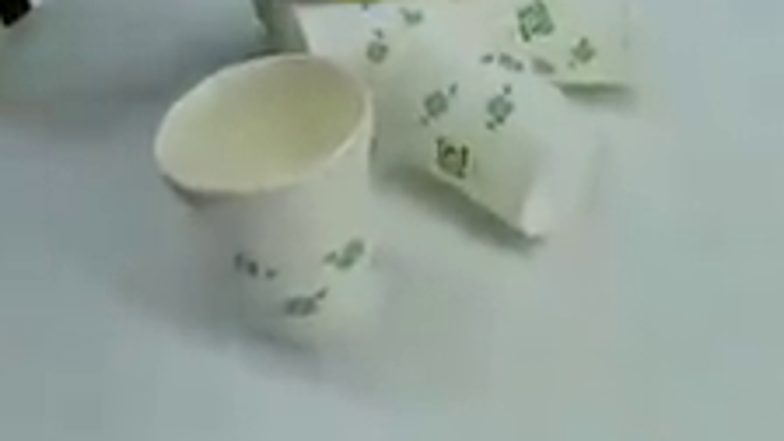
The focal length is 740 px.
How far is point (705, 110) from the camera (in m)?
0.35
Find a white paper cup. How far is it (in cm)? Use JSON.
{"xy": [264, 145], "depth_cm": 26.2}
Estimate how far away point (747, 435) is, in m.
0.23
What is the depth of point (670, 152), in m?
0.33
